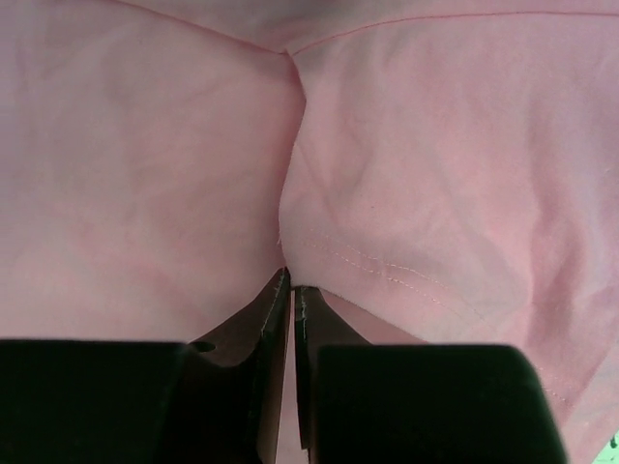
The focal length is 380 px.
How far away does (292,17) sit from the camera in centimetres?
16.5

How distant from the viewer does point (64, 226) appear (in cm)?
17.8

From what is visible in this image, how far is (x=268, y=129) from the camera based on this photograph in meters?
0.172

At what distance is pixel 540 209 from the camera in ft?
0.575

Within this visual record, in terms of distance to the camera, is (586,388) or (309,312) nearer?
(309,312)

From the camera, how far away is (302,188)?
6.70 inches

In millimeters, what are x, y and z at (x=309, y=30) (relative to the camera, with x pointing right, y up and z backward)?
(0, 91, -165)

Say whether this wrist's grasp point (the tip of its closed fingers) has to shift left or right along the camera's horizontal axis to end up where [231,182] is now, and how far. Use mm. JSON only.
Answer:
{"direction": "left", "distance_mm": 30}

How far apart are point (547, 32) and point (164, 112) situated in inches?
6.86

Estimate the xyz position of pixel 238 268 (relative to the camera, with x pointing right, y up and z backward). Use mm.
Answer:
(-34, -14, -180)

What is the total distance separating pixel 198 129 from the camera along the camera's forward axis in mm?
172

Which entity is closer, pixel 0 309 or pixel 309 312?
pixel 309 312

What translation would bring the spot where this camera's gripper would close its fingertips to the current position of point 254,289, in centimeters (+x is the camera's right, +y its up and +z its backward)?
(-2.0, -0.8, -3.2)

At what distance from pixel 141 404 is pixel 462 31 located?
18.8cm

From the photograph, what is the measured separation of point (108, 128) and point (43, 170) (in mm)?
38

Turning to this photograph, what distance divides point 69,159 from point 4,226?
0.154 feet

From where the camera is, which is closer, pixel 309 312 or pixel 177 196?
pixel 309 312

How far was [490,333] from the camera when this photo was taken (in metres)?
0.178

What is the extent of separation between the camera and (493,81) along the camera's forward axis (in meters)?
0.169

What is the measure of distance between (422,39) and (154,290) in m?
0.168

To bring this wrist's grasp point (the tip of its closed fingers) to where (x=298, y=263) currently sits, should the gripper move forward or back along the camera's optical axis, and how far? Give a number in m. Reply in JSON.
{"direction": "forward", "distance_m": 0.025}

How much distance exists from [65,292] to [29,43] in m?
0.115

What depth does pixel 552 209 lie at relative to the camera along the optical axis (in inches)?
6.95

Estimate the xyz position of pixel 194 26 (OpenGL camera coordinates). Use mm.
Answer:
(-51, 93, -166)

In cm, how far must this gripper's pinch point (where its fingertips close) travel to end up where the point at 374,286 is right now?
4.5
